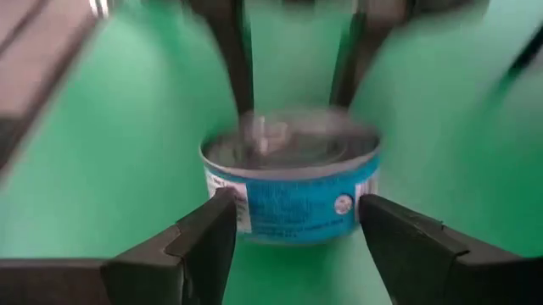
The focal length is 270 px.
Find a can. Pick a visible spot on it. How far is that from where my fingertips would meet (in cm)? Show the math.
Where the fingertips would meet: pixel (300, 200), depth: about 10.9 cm
Can: pixel (300, 173), depth: about 10.0 cm
Ahead = object depth - fingertip depth = 10.0 - 10.9 = -0.9 cm
Right of the fingertips: about -0.1 cm
Down from the fingertips: about -1.1 cm
Straight-line distance = sqrt(ahead^2 + right^2 + down^2) = sqrt((-0.9)^2 + (-0.1)^2 + (-1.1)^2) = 1.4 cm
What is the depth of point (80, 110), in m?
0.224
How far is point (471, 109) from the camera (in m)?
0.198
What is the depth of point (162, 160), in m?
0.190
